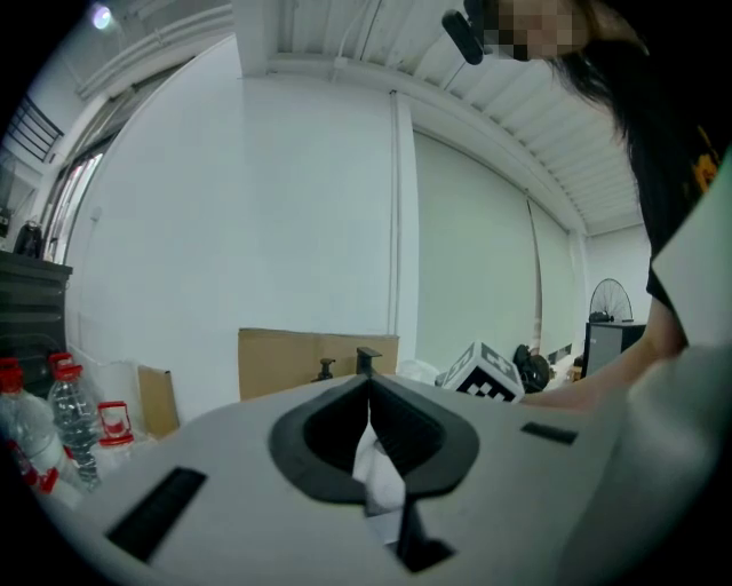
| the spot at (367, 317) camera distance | 26.8 inches |
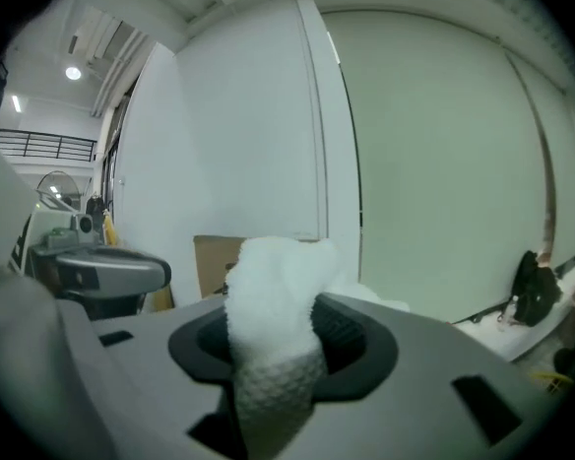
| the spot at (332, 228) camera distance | 17.2 inches |
